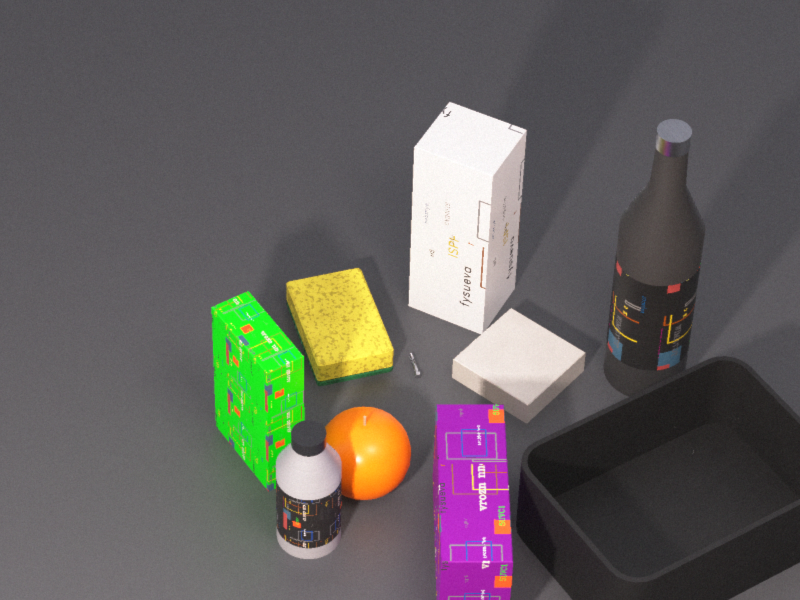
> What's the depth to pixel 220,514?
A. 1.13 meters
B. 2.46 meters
B
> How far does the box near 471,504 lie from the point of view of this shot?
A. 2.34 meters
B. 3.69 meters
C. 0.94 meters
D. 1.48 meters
A
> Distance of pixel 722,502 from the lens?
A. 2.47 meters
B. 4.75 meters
A
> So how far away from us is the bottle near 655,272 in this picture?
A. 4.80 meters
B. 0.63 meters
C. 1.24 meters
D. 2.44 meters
D
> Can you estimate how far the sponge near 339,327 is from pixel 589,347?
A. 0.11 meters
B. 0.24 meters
B
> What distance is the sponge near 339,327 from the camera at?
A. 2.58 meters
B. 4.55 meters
A
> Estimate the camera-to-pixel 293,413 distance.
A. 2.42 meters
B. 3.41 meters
A
